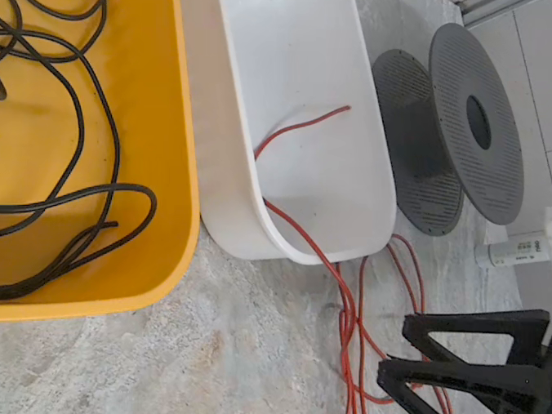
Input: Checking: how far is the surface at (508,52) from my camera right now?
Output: 87.1 centimeters
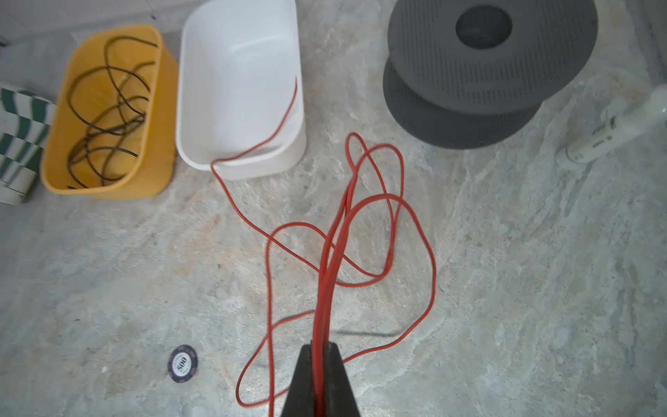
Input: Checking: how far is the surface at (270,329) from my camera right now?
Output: 28.9 centimeters
